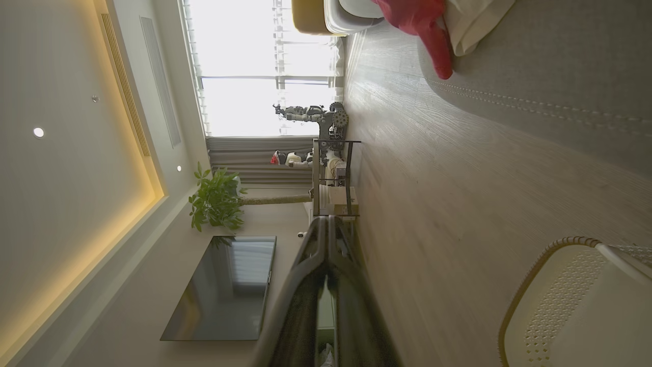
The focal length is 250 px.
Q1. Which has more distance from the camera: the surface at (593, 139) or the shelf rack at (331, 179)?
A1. shelf rack at (331, 179)

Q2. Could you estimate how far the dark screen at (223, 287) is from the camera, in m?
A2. 2.51

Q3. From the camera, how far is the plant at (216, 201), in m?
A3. 3.90

